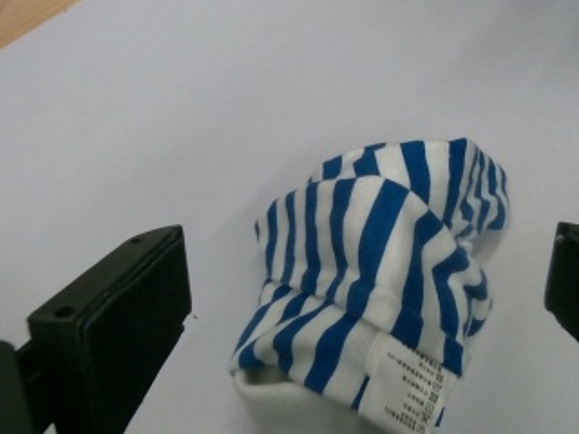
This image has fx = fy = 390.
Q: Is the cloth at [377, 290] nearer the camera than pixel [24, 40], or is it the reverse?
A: the cloth at [377, 290]
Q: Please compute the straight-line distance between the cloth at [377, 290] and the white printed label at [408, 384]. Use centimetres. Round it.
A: ~3 centimetres
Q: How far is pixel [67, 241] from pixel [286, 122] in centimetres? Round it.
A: ~15 centimetres
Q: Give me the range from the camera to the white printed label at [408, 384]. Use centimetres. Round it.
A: ~11 centimetres
